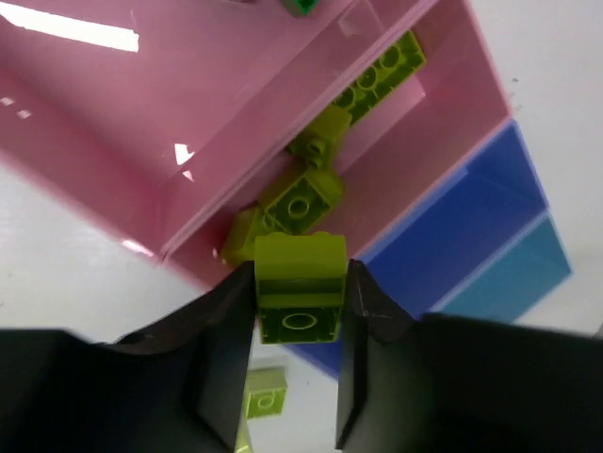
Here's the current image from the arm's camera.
depth from camera for the lime brick at (300, 306)
Measure in cm. Digits only. 13.1
Determine whether pixel (592, 258) or the end pink bin at (142, 113) is closer to the camera. end pink bin at (142, 113)
Depth to pixel (573, 261), please. Measure in cm. Digits only. 38.0
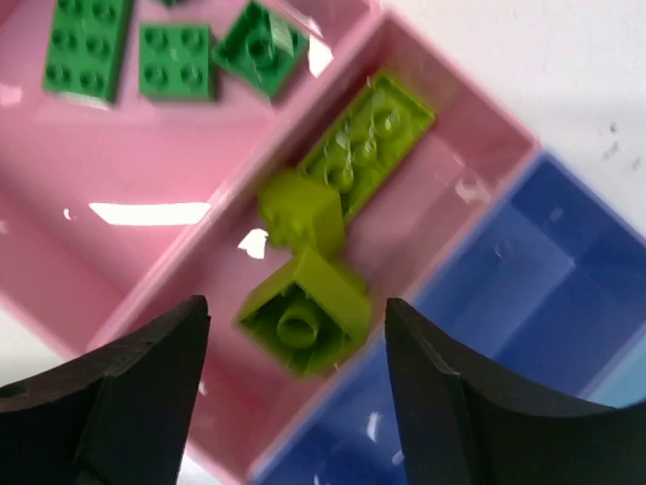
depth from camera for the periwinkle blue bin at (520, 301)
Measure in cm. Digits only. 23.9
Determine whether pixel (624, 247) or pixel (316, 123) is closer to the camera. pixel (624, 247)
Depth to the lime lego at (305, 312), please. Measure in cm. Digits only. 19.7
